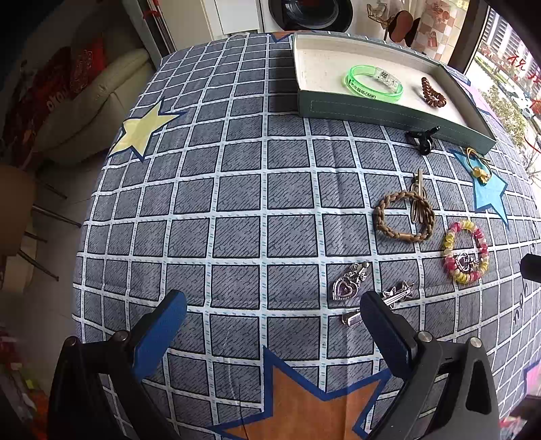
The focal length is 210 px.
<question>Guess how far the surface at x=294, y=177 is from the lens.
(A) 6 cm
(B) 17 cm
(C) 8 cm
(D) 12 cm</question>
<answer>B</answer>
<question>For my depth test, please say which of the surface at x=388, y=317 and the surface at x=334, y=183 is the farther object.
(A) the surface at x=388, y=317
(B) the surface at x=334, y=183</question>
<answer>B</answer>
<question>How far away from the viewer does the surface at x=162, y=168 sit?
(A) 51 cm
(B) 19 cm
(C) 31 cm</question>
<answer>B</answer>
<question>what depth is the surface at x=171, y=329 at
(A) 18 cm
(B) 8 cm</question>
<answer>B</answer>
